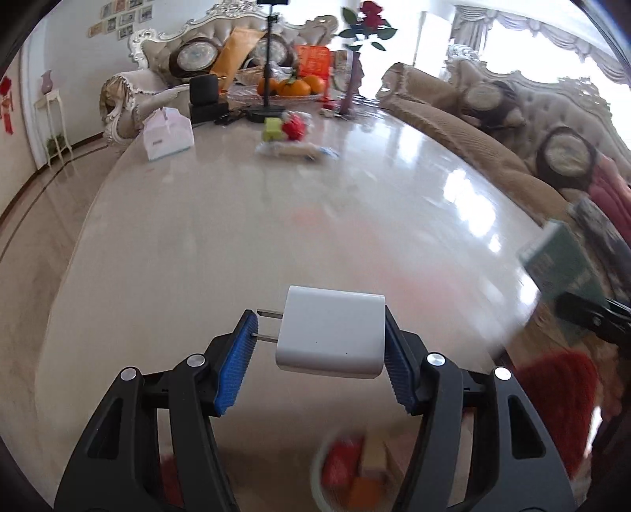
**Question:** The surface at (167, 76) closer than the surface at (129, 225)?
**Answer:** nope

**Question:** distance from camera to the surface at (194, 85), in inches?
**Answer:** about 16.7 inches

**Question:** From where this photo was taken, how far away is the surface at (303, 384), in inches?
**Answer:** about 5.4 inches

